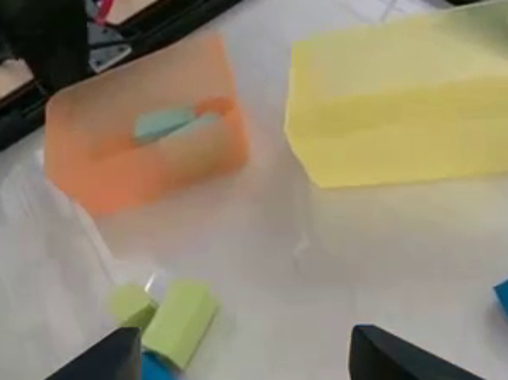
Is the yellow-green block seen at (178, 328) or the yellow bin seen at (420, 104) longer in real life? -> yellow bin
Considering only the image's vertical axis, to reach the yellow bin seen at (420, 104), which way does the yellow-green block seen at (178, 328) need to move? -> up
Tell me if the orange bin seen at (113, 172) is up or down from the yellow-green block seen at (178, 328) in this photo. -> up
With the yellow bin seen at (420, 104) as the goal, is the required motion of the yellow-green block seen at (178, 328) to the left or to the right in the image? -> right
